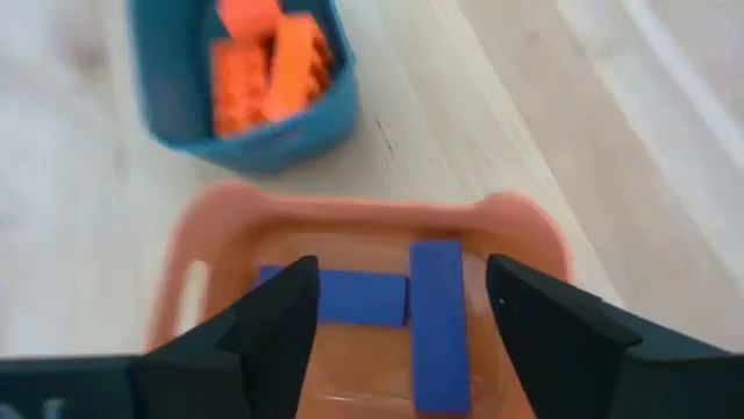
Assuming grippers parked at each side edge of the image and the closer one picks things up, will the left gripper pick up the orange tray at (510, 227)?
no
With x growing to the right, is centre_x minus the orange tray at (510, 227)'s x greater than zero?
no
